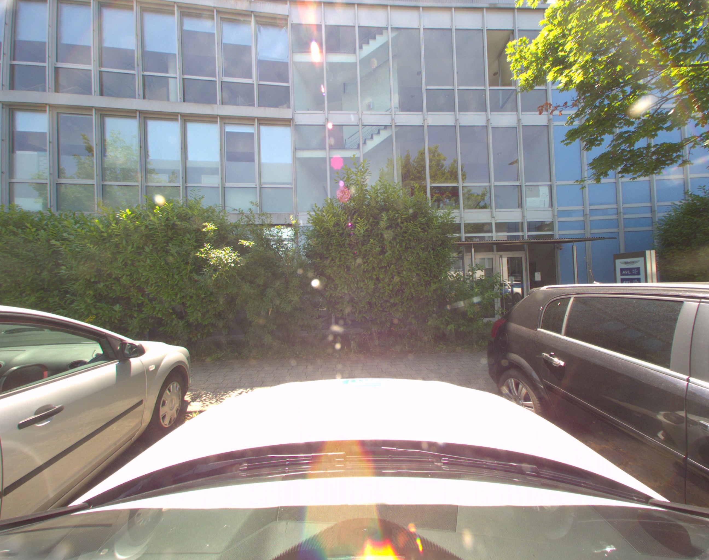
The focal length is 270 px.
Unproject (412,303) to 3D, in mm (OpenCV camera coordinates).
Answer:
(1140, 540, 5734)

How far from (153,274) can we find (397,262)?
14.7ft

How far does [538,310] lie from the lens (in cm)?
238

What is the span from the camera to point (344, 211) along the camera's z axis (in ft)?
19.5

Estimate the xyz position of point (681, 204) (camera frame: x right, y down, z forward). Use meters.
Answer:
(9.79, -2.23, 8.07)

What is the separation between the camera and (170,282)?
16.1 ft

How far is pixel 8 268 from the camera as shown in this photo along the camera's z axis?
489 centimetres

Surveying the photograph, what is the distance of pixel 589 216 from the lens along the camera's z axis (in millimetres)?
9966

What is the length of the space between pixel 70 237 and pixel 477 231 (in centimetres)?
1235

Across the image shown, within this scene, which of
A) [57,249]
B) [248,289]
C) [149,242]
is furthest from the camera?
[57,249]

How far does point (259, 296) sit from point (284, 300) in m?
0.48

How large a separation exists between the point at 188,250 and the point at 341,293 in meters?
3.00

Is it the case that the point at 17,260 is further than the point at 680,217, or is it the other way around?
the point at 680,217

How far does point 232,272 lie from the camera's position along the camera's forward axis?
4.44 m

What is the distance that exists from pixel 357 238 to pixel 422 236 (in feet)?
4.40

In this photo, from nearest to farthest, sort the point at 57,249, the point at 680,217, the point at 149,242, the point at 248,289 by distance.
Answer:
1. the point at 248,289
2. the point at 149,242
3. the point at 57,249
4. the point at 680,217

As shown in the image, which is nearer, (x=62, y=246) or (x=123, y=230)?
(x=123, y=230)

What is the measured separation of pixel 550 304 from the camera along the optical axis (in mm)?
2338

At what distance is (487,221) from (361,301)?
275 inches

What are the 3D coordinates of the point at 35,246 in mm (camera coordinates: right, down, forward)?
(-6268, -616, 5136)

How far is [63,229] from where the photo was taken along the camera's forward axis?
540cm

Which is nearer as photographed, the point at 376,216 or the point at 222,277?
the point at 222,277

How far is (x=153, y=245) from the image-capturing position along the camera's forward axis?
16.4 ft
